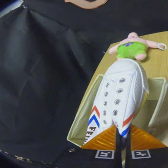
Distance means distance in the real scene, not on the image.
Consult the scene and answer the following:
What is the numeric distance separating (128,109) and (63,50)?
3.127ft

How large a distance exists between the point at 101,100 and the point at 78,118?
0.17 meters

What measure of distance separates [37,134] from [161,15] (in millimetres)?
1329

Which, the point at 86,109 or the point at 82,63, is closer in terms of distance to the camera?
the point at 86,109

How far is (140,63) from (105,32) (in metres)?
0.52

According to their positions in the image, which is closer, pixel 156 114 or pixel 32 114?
pixel 156 114

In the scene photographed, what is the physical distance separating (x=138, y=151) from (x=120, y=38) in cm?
88.2

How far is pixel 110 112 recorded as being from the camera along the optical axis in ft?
0.43

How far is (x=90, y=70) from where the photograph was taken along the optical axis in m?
1.10

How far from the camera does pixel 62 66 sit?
3.206ft

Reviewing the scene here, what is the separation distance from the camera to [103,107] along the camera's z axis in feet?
0.48

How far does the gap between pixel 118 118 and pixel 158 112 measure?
8.2cm

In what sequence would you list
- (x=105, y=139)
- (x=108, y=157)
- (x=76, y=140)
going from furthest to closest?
(x=76, y=140) → (x=105, y=139) → (x=108, y=157)

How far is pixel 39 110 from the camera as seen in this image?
86.8 centimetres

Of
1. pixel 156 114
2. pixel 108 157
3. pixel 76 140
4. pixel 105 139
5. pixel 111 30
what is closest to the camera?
pixel 108 157

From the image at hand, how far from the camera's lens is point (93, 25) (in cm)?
76.2

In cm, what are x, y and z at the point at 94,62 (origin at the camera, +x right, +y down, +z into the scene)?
(9.8, -24.0, 109.8)

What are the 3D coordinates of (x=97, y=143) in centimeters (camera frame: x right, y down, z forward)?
(0.9, 6.5, 9.5)

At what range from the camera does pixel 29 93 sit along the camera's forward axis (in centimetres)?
83.3

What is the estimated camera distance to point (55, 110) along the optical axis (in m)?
0.94

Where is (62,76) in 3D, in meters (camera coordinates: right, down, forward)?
(-0.197, -0.074, 0.983)

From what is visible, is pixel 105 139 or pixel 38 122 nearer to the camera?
pixel 105 139

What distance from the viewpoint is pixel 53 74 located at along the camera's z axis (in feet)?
3.07
